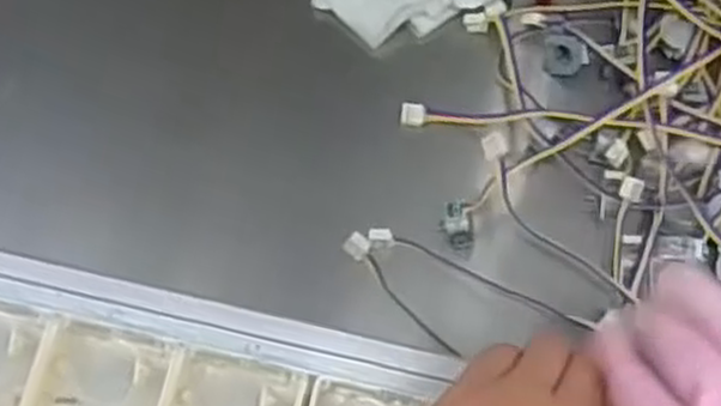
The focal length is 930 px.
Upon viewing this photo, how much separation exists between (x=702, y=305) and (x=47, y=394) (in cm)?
24.3

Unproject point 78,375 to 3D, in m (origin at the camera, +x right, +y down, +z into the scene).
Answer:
(-0.108, 0.067, 0.381)

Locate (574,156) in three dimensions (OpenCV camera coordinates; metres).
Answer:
(0.124, -0.027, 0.528)

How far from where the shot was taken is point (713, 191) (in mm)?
515

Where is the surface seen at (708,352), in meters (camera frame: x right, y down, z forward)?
(0.110, 0.047, 0.286)

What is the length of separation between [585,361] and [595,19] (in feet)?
0.976

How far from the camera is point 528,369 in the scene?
323 millimetres

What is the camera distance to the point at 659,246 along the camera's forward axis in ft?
1.643

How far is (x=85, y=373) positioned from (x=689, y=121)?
0.339 meters

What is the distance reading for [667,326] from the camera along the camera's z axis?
30.6 centimetres

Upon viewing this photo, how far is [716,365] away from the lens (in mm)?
283

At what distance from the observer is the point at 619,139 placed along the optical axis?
52.0 cm

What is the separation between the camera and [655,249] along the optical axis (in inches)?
19.70

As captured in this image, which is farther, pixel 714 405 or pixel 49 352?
pixel 49 352

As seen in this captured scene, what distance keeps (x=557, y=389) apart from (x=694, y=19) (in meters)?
0.307

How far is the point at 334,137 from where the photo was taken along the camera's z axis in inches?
43.21

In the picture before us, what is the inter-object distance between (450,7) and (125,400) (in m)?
0.306

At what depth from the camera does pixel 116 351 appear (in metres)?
0.381

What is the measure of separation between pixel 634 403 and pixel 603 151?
24.2 cm

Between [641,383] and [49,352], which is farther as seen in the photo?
[49,352]
